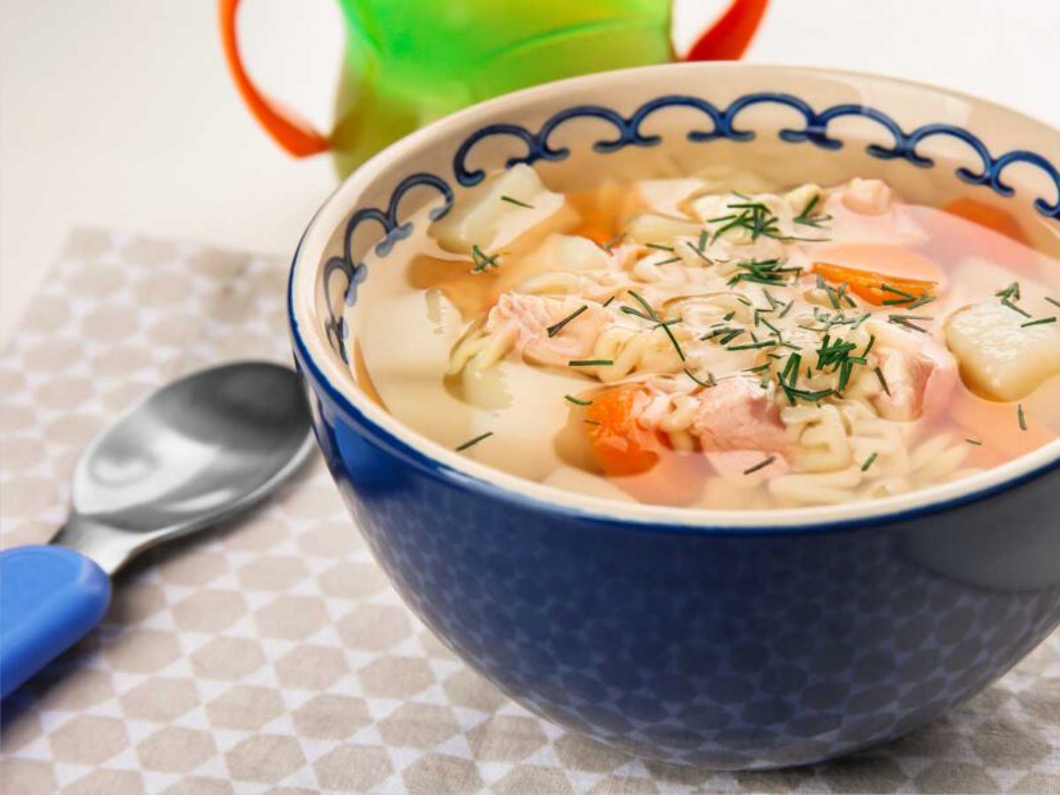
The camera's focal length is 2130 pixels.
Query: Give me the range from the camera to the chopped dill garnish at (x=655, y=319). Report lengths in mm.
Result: approximately 341 millimeters
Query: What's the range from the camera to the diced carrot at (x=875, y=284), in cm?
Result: approximately 35.5 centimeters
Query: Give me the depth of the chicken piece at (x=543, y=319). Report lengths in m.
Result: approximately 0.341 meters
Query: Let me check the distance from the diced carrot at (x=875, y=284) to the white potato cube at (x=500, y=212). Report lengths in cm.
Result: approximately 6.7 centimeters
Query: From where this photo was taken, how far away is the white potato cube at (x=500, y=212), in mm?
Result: approximately 374 millimeters
